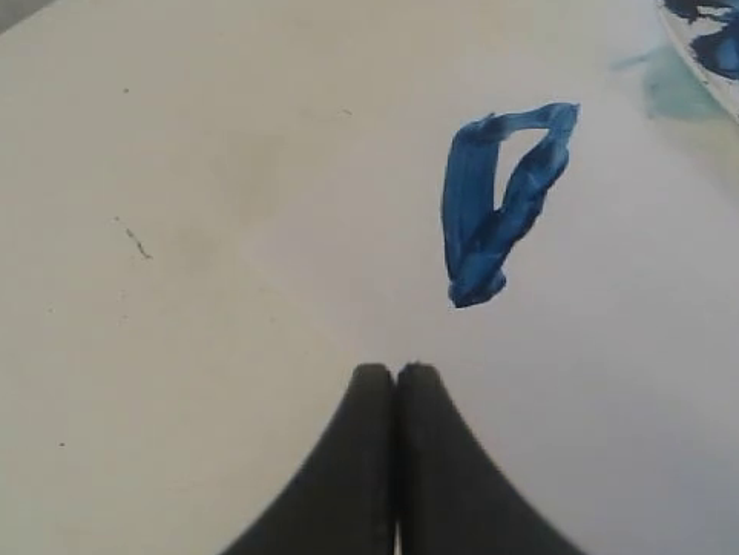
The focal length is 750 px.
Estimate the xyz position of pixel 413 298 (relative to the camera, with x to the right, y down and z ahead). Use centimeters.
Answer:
(2.2, 1.0, 38.2)

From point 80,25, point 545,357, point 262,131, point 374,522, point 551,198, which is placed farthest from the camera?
point 80,25

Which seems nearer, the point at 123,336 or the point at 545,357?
the point at 545,357

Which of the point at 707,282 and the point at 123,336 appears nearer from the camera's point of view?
the point at 707,282

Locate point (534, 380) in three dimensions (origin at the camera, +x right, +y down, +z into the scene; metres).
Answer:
(0.075, 0.047, 0.346)

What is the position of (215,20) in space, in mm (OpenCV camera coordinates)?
(-114, -189, 548)

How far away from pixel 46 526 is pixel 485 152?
0.936ft

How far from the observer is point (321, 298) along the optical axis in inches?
15.61

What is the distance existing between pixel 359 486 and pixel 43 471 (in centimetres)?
34.2

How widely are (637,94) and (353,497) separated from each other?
390mm

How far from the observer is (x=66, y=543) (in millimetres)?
357

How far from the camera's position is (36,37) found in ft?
1.931

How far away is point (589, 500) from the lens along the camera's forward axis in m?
0.318

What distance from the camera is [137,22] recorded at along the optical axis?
569 millimetres

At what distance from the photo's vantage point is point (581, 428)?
333 mm

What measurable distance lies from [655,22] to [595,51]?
0.135ft

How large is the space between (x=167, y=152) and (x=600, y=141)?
0.266m

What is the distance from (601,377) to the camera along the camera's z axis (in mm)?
341

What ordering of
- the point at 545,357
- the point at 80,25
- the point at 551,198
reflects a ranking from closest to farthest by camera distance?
the point at 545,357
the point at 551,198
the point at 80,25

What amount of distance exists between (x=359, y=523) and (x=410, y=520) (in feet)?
0.040

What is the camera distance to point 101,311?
42.3 centimetres

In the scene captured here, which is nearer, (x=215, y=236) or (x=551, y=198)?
(x=551, y=198)

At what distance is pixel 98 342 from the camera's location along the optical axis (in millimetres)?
413
